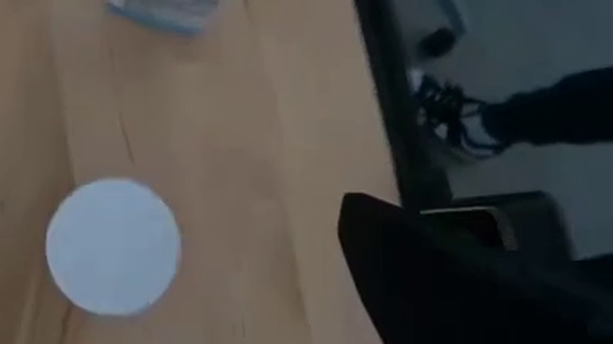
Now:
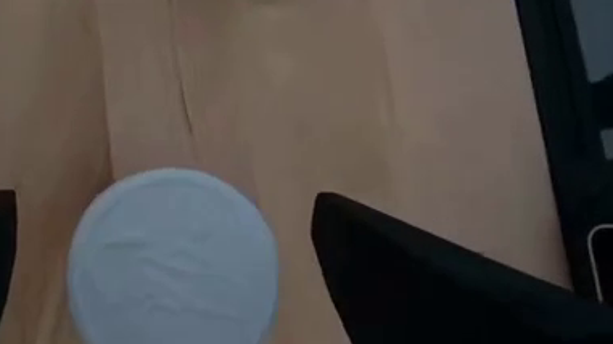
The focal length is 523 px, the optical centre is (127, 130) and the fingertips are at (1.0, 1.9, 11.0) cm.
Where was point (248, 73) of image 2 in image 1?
[171, 111]
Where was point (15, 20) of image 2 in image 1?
out of view
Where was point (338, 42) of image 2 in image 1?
[238, 87]
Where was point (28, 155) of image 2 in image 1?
[11, 178]
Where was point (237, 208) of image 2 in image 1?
[150, 203]
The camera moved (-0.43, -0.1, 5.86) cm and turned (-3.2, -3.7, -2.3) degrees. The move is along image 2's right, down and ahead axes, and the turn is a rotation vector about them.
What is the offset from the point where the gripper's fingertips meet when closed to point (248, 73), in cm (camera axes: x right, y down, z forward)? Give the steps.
Same point in image 1: (171, 111)
Lens distortion: small
Corrected for the turn = (171, 111) rotated by (3.2, 3.7, 2.3) degrees = (207, 84)
Shift in x = 207 - 248 = -41 px
Pixels from centre = 207 - 127 = 80 px
Depth = (focal length * move right - pixels from centre * move ahead) / shift = (523 * (-0.43) - 80 * 5.86) / (-41) = (-224.89 - 468.8) / (-41) = -693.69 / (-41) = 16.9 cm
Right of the camera = (x - centre x) * depth / focal length = (248 - 127) * 16.9 / 523 = 3.9 cm
Down from the camera = (y - centre y) * depth / focal length = (73 - 130) * 16.9 / 523 = -1.8 cm
Offset = (right, down, depth) - fingertips = (3.9, -1.8, 16.9) - (1.0, 1.9, 11.0) = (2.9, -3.7, 5.9) cm
Between the fingers? no
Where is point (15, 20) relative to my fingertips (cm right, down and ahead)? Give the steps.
Same point in image 1: out of view, so can't triangulate
Estimated depth: about 17.2 cm
Right of the camera = (x - centre x) * depth / focal length = (15 - 127) * 17.2 / 523 = -3.7 cm
Down from the camera = (y - centre y) * depth / focal length = (20 - 130) * 17.2 / 523 = -3.6 cm
Offset = (right, down, depth) - fingertips = (-3.7, -3.6, 17.2) - (1.0, 1.9, 11.0) = (-4.7, -5.5, 6.2) cm
Between the fingers? no
